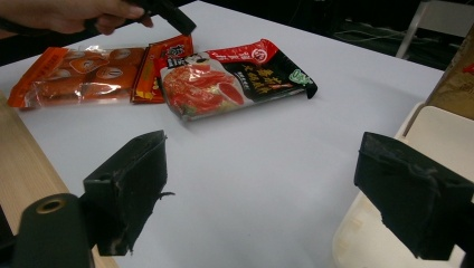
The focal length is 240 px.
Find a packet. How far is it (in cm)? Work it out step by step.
Position in the image: (218, 80)
Edge pixels: (162, 91), (296, 66)
Size in the image = sqrt((296 - 162)^2 + (91 - 66)^2) = 136 px
Actual size ≈ 19.5 cm
Distance from the camera = focal length * actual size / size in the image = 240 * 19.5 / 136 = 34.4 cm
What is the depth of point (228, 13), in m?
0.60
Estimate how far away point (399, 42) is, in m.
1.78
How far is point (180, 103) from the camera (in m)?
0.31
